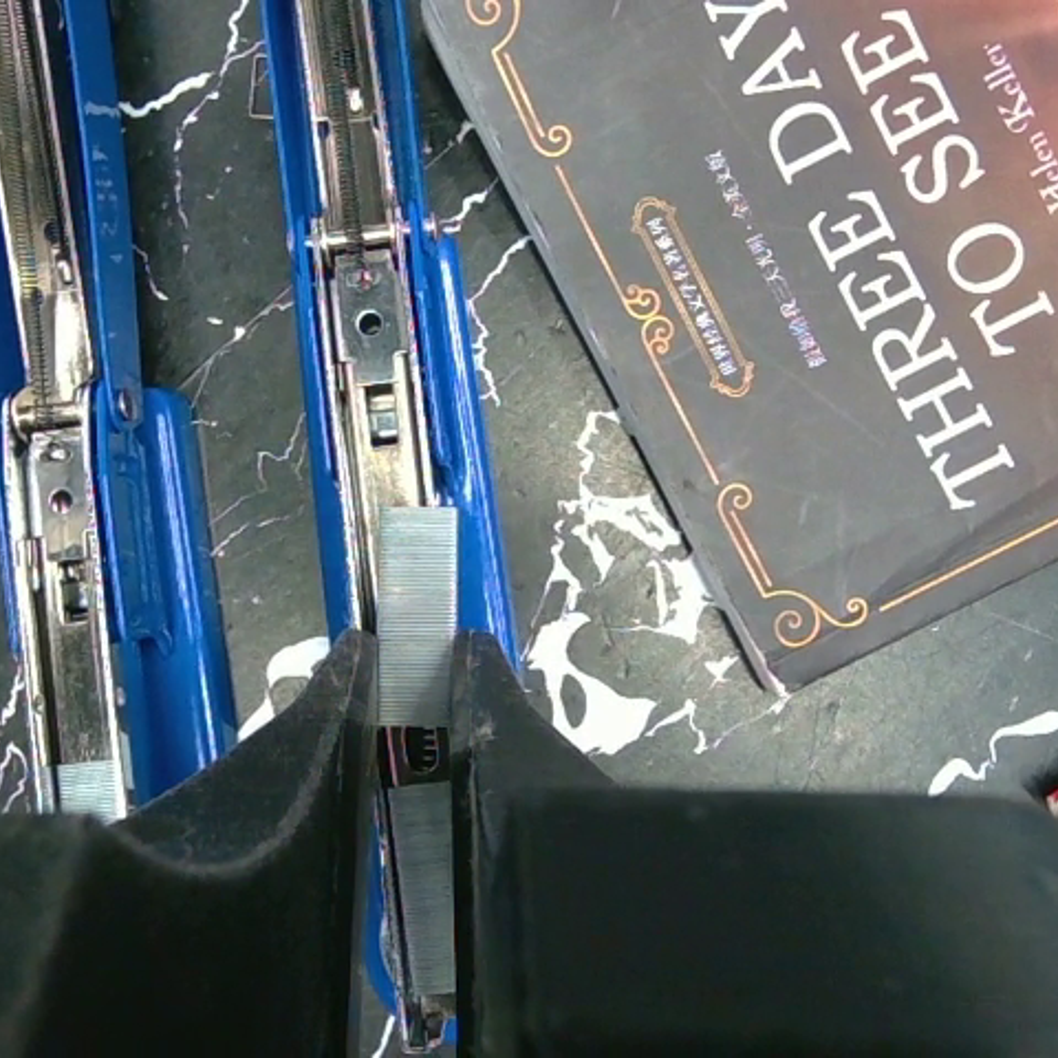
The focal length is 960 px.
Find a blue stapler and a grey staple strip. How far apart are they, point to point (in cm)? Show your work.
Blue stapler: at (113, 607), depth: about 16.0 cm
Grey staple strip: at (417, 530), depth: about 15.3 cm
Offset in the image plane: about 5.3 cm
Depth offset = 16.0 - 15.3 = 0.7 cm
Total distance = sqrt(offset in the image plane^2 + depth offset^2) = sqrt(5.3^2 + 0.7^2) = 5.3 cm
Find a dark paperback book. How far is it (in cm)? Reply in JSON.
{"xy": [970, 252], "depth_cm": 17.0}
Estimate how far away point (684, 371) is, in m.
0.173
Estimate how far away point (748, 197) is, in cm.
17.0
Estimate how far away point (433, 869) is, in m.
0.156
